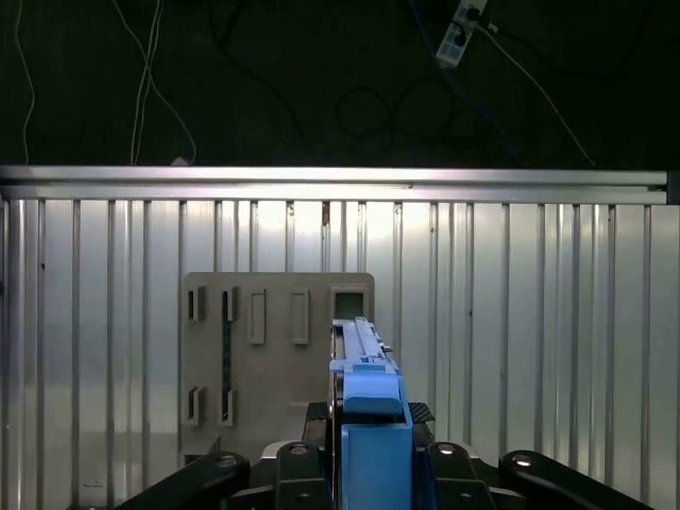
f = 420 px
How far apart are the grey holder plate at (276, 351) and the disk at (367, 425) in real space, point to point?
The distance of the grey holder plate at (276, 351) from the disk at (367, 425) is about 34.9 centimeters.

Report the depth value at the grey holder plate at (276, 351).
In camera coordinates, the grey holder plate at (276, 351) has a depth of 46.0 centimeters.

What is the distance between point (475, 249) and point (58, 121), measured point to point?
Between point (475, 249) and point (58, 121), the distance is 140.6 centimeters.

How far into the scene is the disk at (367, 425), counting from the camera?
The disk at (367, 425) has a depth from the camera of 12.3 centimeters.

Check whether the distance from the camera to point (504, 151) is below 200 centimeters.
yep

How far from the camera would you say point (293, 16) is?
The distance between the lens and point (293, 16) is 129.7 centimeters.

How distant is point (208, 368) from point (315, 251)?
Taking depth into account, point (315, 251) and point (208, 368) are 17.3 centimeters apart.

